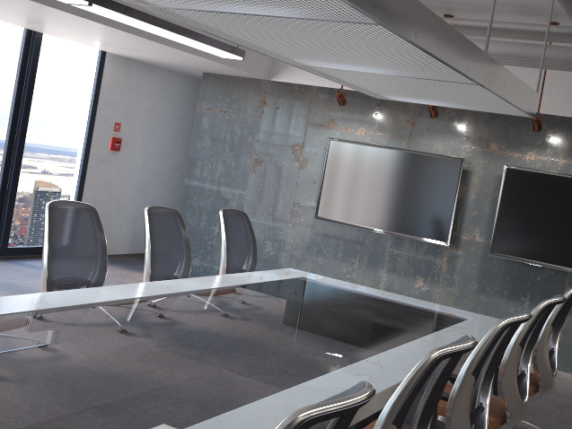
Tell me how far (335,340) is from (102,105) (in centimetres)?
648

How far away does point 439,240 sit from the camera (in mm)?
8480

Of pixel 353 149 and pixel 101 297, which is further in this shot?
pixel 353 149

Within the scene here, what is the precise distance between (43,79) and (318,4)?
648 cm

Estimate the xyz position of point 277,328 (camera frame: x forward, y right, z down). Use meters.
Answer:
(4.34, -0.04, 0.61)

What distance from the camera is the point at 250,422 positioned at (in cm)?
278

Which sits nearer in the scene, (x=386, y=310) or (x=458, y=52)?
(x=458, y=52)

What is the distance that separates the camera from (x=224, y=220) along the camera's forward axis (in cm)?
633

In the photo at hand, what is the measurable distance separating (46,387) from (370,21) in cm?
193

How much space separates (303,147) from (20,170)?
10.6 feet

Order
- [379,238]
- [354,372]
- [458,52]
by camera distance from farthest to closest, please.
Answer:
[379,238]
[458,52]
[354,372]

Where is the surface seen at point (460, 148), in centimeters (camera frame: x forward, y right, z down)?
(851, 188, -71)

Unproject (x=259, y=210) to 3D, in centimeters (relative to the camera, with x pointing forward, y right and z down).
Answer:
(968, -32, -5)

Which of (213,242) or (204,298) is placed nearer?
(204,298)

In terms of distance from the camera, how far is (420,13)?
3.68 m

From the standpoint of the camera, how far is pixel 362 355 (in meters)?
4.03

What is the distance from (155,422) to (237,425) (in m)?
0.27

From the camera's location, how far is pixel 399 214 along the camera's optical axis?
28.5 ft

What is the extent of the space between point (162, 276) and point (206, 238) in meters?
4.46

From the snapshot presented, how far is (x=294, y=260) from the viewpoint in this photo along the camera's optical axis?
9445 mm

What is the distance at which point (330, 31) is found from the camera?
3.89m

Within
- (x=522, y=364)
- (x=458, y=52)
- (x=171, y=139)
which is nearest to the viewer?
(x=458, y=52)

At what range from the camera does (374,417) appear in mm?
5342
